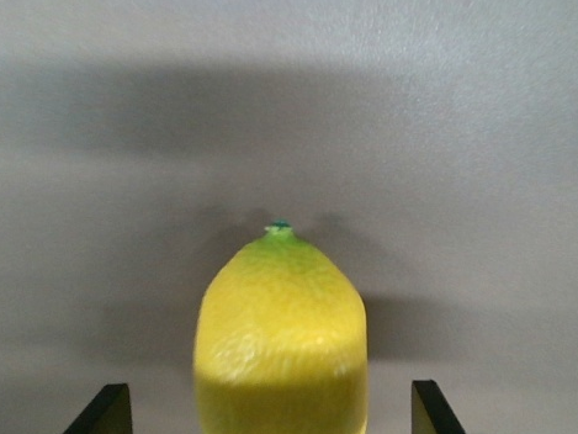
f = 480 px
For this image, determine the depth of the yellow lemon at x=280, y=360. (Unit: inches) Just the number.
5.2

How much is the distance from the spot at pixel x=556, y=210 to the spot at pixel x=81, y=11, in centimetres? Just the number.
17.9

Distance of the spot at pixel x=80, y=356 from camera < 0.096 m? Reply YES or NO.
NO

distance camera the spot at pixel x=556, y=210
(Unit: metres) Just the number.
0.167

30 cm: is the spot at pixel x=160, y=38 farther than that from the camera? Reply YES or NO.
NO

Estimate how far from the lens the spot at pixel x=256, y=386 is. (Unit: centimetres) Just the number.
13.2

